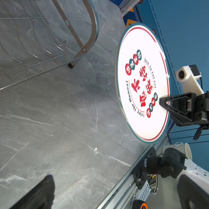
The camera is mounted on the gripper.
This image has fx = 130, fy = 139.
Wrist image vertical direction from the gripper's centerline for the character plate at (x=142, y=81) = Up
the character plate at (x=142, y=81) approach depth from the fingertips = 170mm
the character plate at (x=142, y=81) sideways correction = Right 50mm
